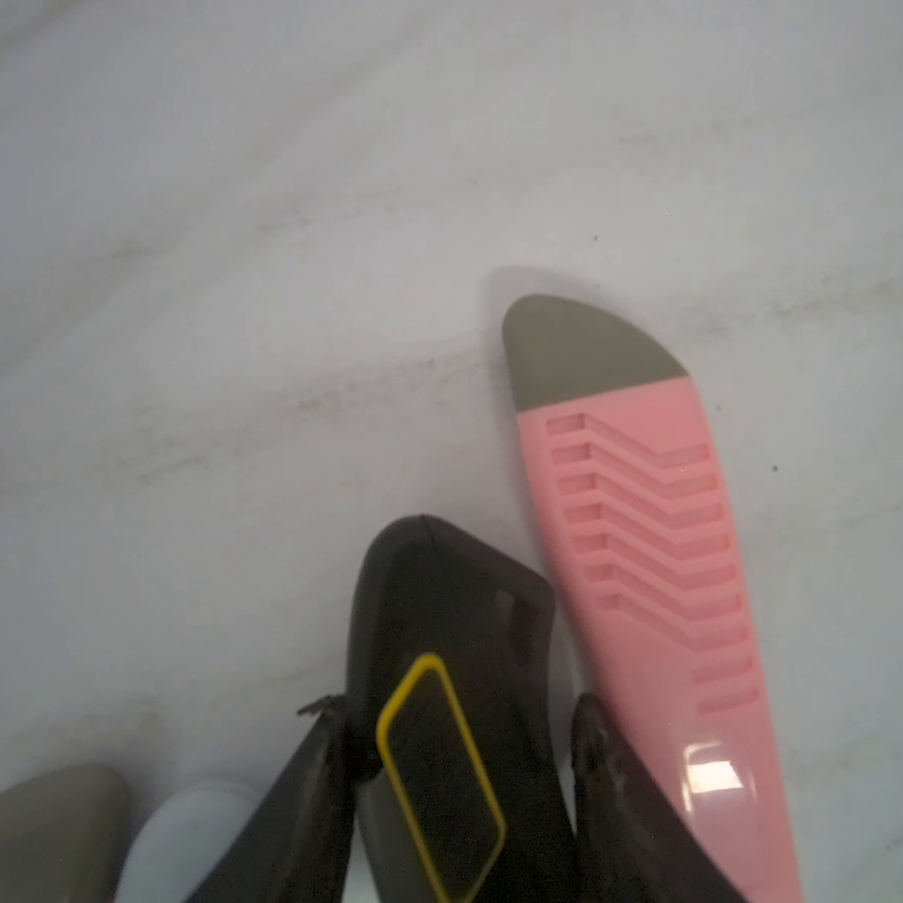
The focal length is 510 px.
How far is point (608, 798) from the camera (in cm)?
7.3
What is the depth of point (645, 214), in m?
0.106
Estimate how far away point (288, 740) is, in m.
0.097
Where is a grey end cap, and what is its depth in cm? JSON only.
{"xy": [577, 352], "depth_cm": 9.2}
